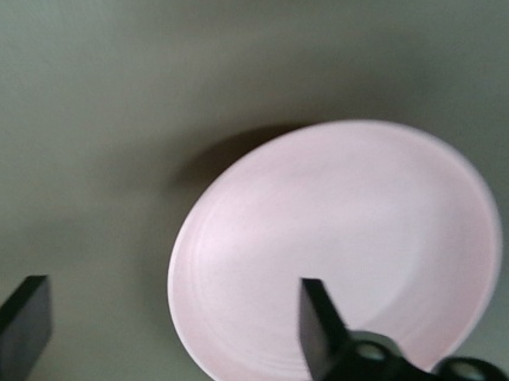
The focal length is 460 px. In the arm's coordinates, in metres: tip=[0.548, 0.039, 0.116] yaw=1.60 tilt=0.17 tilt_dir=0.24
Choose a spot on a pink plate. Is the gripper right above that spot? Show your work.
Pink plate: at (368, 207)
Where the gripper would land: (178, 188)
Error right in the image ≈ 0.119 m
Error up in the image ≈ -0.016 m
Image right, in the arm's axes = (cos(yaw), sin(yaw)) = (cos(1.60), sin(1.60)) = (-0.029, 1.000)
Image up, in the arm's axes = (-sin(yaw), cos(yaw)) = (-1.000, -0.029)
Move = error right × image right + error up × image up = 0.119 × (-0.029, 1.000) + (-0.016) × (-1.000, -0.029) = (0.013, 0.119) m
New position = tip + move = (0.548, 0.039) + (0.013, 0.119) = (0.561, 0.158) m
Distance to move = √(0.013² + 0.119²) = 0.120 m
Lined up (within 0.02 m)? 0.120 ≥ 0.02, so no
